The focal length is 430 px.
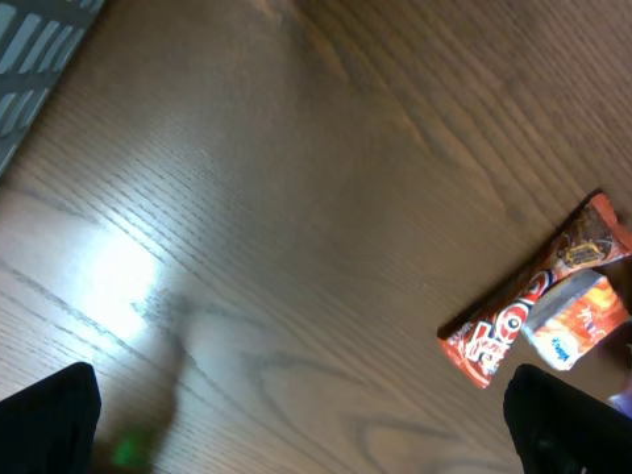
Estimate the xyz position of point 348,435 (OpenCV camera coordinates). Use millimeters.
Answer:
(29, 179, 385)

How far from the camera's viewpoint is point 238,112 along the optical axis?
287 mm

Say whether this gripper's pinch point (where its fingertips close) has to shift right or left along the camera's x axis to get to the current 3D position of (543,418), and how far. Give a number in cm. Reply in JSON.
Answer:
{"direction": "right", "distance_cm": 4.8}

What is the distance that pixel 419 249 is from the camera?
0.34 m

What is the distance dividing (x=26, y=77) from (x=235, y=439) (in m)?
0.31

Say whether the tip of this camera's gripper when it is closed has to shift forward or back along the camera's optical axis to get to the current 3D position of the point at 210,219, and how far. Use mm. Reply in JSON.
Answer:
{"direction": "forward", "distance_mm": 210}

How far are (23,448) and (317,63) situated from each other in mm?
269

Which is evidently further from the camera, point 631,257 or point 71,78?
point 631,257

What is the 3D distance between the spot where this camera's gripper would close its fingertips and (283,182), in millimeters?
224

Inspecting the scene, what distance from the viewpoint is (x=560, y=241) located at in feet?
1.12

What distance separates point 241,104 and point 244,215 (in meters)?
0.08

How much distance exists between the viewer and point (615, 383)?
418mm

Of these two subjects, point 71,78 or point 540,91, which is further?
point 540,91

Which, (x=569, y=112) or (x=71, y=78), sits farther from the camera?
(x=569, y=112)

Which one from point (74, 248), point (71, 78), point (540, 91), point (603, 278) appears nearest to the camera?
point (71, 78)

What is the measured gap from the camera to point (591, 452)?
0.07m

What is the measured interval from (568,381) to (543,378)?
1.284ft

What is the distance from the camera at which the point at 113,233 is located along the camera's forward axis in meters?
0.30

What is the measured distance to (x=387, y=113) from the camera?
0.30 m

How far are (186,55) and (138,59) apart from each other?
0.098 ft

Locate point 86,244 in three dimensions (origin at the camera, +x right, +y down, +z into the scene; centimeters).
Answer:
(-16.3, 0.5, 29.6)

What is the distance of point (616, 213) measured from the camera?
361 millimetres

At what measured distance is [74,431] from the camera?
0.280 ft

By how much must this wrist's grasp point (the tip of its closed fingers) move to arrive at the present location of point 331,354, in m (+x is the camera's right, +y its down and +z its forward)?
(0.017, 0.064, 0.261)

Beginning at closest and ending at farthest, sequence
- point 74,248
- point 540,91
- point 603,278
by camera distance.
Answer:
point 74,248, point 540,91, point 603,278

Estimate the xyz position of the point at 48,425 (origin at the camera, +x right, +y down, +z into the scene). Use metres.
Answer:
(-0.050, 0.035, 0.076)

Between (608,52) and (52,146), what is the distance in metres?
0.40
